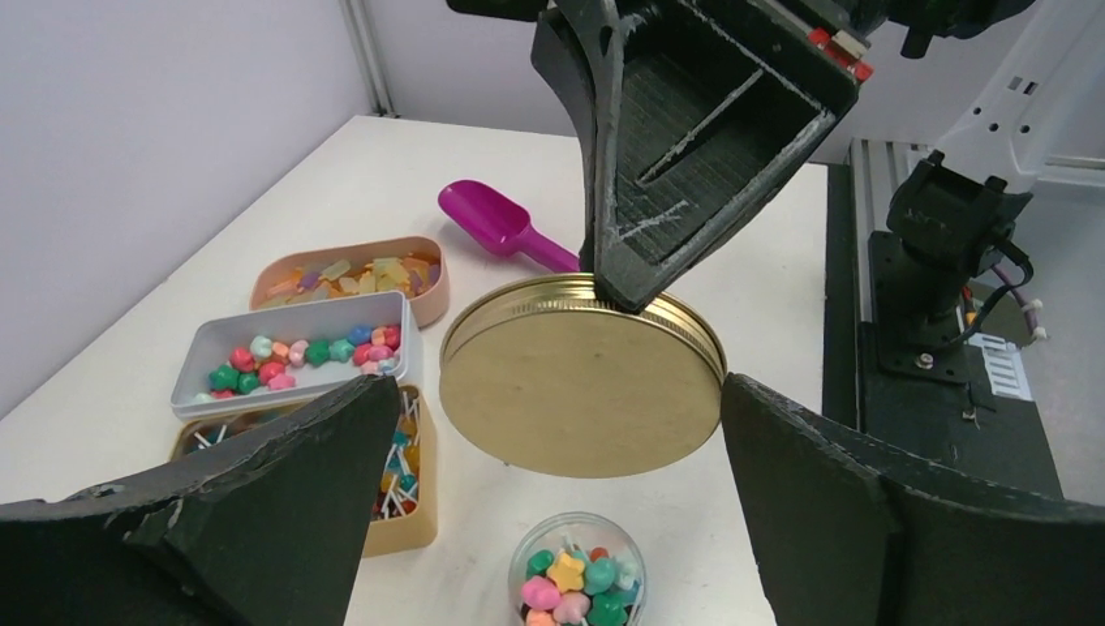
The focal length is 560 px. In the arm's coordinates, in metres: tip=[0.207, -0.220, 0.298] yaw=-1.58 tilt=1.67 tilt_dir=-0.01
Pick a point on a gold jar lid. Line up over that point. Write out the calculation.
Gold jar lid: pixel (580, 385)
Going straight down, the gripper lands at: (563, 420)
Error right in the image ≈ 0.005 m
Error up in the image ≈ 0.004 m
Image right, in the arm's axes = (cos(yaw), sin(yaw)) = (cos(-1.58), sin(-1.58)) = (-0.009, -1.000)
Image up, in the arm's axes = (-sin(yaw), cos(yaw)) = (1.000, -0.009)
Move = error right × image right + error up × image up = 0.005 × (-0.009, -1.000) + 0.004 × (1.000, -0.009) = (0.004, -0.005) m
Target = tip + move = (0.207, -0.220) + (0.004, -0.005) = (0.211, -0.225) m
Distance to move = √(0.004² + (-0.005)²) = 0.006 m
Lined up before the move (within 0.02 m)? 0.006 < 0.02, so yes
